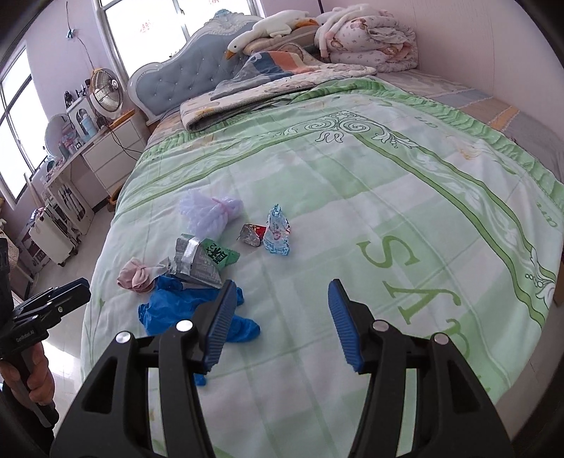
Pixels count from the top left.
Estimate how far from the lens the point at 247,342 is. I need it in cm. Return JSON.
=> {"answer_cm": 17}
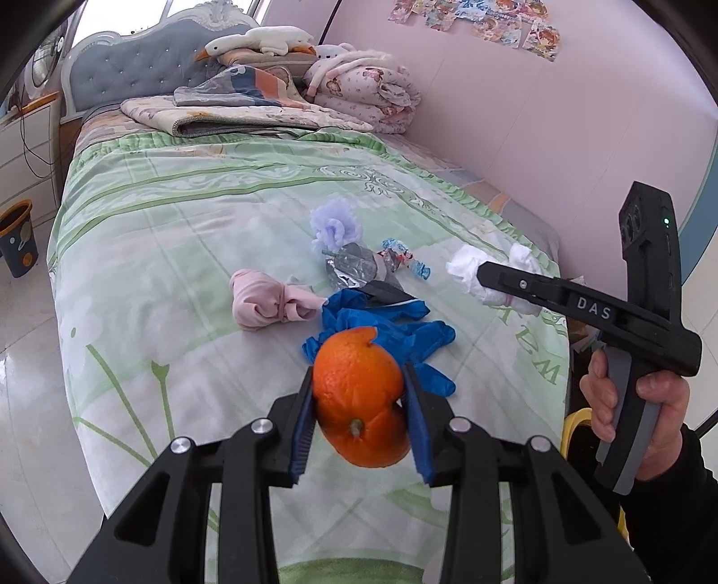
Estimate how far from the lens the point at 492,197 is. I need it in cm. Return JSON.
=> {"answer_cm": 112}
